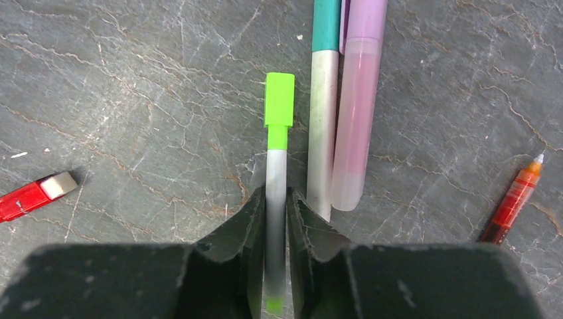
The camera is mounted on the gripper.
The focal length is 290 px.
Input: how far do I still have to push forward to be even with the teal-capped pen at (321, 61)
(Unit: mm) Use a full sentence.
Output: Only counting the approach direction, the teal-capped pen at (321, 61) is forward of the fingertip plane by 37 mm.
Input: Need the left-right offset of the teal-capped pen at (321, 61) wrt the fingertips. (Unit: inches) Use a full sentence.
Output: Seen from the wrist camera, the teal-capped pen at (321, 61) is offset from the fingertips by 0.8 in right.
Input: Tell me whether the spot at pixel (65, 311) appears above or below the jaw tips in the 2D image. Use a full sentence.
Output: The spot at pixel (65, 311) appears below the jaw tips in the 2D image.
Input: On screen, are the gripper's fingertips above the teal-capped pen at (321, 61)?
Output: No.
